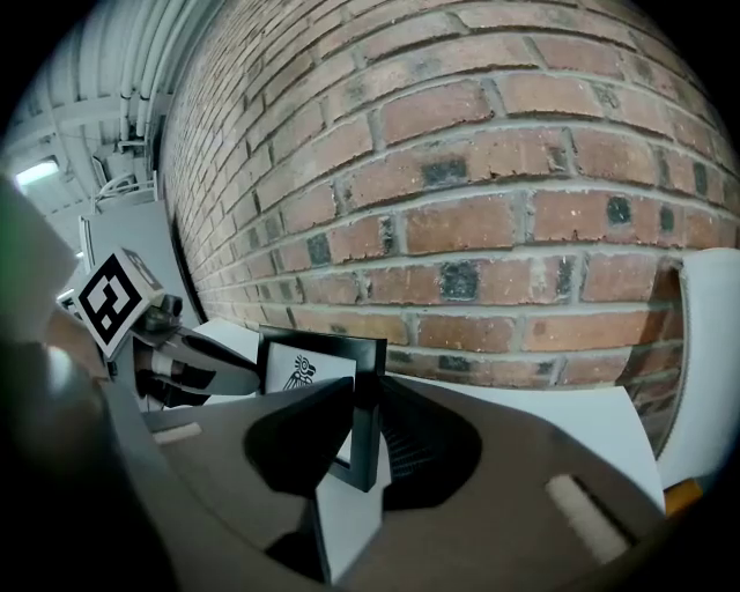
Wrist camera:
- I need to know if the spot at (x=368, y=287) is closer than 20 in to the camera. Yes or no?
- Yes.
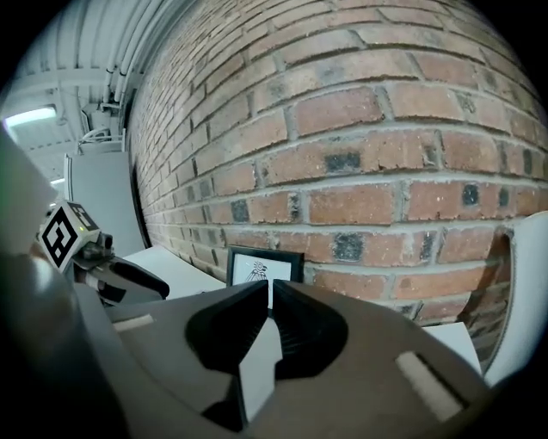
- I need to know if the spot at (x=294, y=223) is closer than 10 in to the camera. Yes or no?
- Yes.
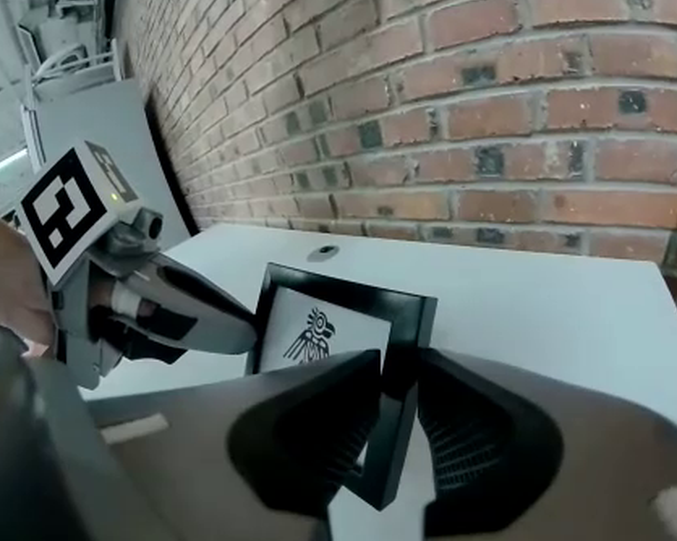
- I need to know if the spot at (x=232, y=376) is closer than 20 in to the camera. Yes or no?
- Yes.
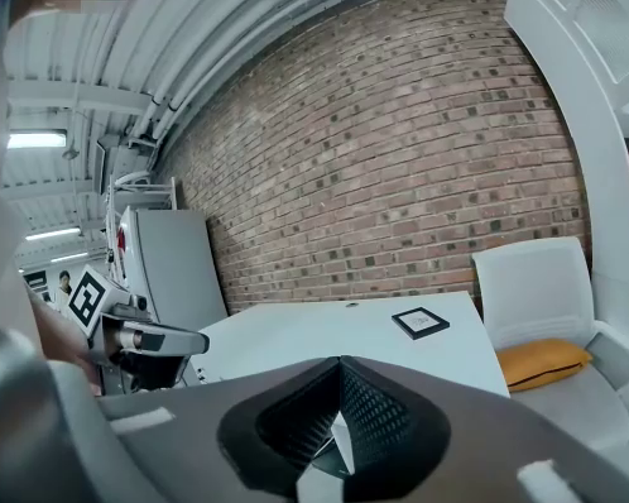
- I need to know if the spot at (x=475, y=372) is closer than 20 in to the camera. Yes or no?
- Yes.
